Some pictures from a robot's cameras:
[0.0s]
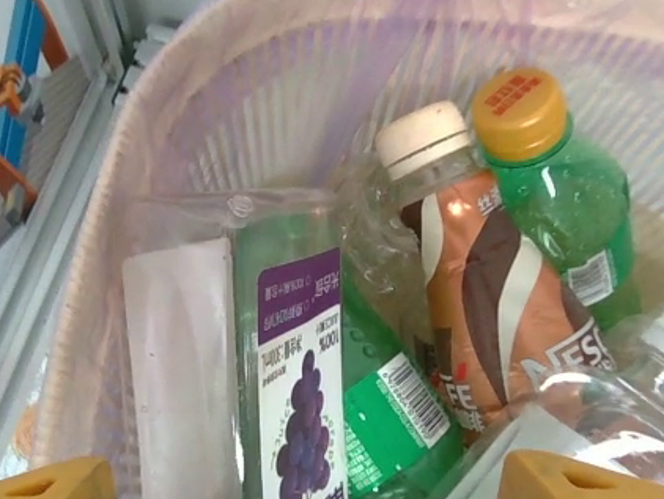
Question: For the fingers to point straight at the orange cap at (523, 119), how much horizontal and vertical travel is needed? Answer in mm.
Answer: 71 mm to the right, 25 mm up

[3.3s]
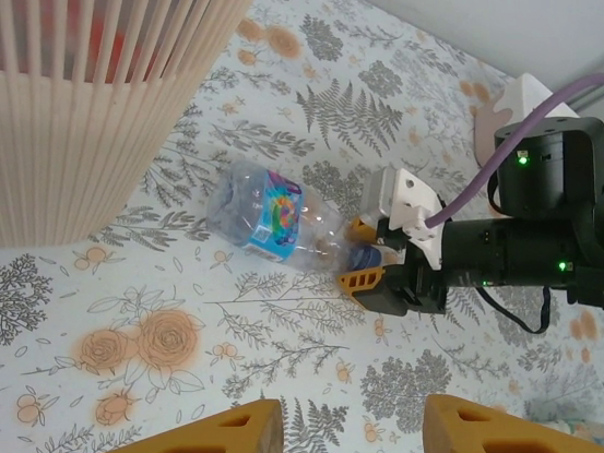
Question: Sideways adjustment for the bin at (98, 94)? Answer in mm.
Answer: 100 mm to the left

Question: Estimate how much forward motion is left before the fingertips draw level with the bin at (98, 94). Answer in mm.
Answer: 108 mm

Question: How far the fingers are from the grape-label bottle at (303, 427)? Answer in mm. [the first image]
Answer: 81 mm

